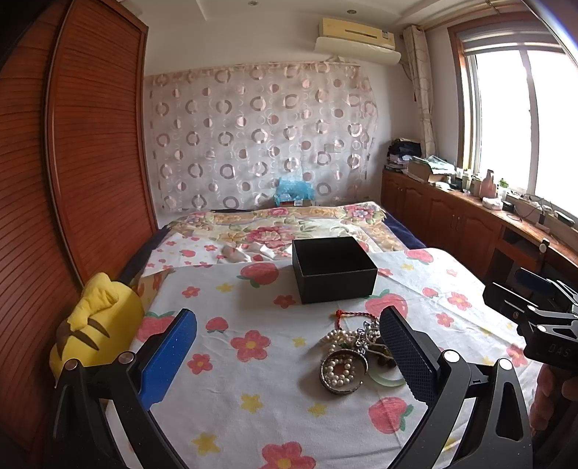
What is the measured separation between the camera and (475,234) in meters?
1.110

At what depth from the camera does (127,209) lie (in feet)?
3.077

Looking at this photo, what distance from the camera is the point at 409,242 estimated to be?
1.139m

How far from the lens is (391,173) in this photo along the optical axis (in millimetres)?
2108

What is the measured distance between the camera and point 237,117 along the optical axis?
1877mm

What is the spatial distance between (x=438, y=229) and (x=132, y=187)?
207.8 centimetres

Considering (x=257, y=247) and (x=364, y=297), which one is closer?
(x=364, y=297)

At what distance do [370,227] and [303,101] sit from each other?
1.397m

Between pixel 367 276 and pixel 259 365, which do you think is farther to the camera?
pixel 367 276

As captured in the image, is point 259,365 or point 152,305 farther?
point 152,305

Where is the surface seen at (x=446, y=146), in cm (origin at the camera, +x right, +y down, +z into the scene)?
(150.7, -86.4, 166.0)

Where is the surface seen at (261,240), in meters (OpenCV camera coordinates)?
(-0.148, 0.029, 1.202)

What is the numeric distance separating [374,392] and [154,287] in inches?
22.79

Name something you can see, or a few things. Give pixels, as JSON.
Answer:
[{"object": "wooden wardrobe", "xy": [67, 161]}, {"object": "yellow plush toy", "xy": [93, 323]}, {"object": "metal bangle", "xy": [341, 372]}]

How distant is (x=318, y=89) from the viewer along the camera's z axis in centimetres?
184.6

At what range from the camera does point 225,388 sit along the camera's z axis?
8.45 inches

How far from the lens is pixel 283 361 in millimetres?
256

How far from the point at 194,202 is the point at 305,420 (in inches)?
88.80
